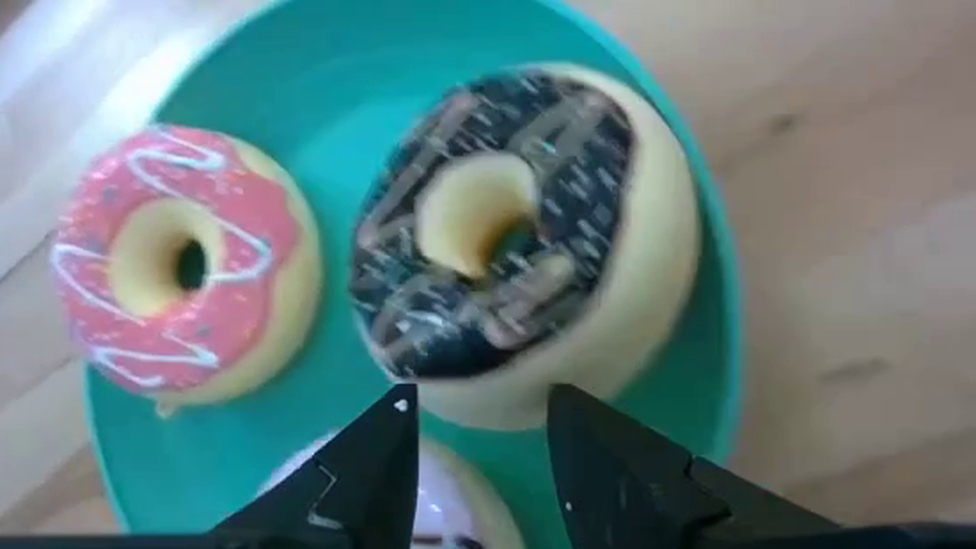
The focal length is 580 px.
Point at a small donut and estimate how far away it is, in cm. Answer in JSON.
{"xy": [187, 198], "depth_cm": 16.1}
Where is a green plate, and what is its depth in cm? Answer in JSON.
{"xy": [322, 79], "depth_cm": 17.7}
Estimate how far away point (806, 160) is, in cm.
13.2
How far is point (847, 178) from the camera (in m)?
0.13
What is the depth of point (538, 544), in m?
0.15
